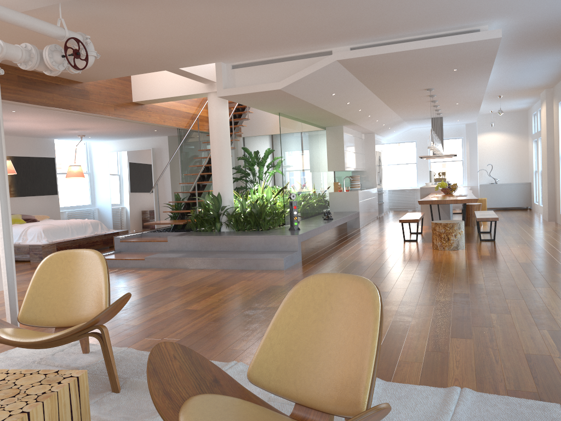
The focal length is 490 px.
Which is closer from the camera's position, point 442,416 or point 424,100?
point 442,416

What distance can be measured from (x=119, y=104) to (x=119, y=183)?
468 cm

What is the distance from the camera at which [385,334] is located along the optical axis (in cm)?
345

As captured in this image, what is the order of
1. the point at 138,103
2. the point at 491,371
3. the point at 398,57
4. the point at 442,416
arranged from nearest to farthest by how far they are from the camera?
the point at 442,416
the point at 491,371
the point at 398,57
the point at 138,103

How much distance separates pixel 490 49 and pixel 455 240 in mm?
2659

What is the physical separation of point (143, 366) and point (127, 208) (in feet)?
31.4

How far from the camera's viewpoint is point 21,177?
10.3 meters

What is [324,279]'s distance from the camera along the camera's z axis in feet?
6.54

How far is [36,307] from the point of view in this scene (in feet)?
9.99

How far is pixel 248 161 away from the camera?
1081 centimetres

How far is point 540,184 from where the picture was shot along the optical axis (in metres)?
11.8

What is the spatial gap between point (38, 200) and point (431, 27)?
29.5ft

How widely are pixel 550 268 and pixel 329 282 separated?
4414 millimetres

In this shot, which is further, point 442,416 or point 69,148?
point 69,148

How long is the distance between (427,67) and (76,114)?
5.39 meters

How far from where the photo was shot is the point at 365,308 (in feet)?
5.90

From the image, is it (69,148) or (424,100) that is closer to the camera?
(424,100)

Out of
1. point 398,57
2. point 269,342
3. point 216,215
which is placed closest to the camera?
point 269,342

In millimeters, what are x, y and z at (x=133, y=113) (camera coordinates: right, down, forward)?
(-2467, -1628, 8177)

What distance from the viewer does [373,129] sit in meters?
12.1

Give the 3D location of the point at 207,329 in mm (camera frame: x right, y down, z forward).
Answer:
(-570, 928, 3784)

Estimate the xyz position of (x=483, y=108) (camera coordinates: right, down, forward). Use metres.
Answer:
(5.18, -2.61, 12.41)

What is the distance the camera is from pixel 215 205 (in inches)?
302
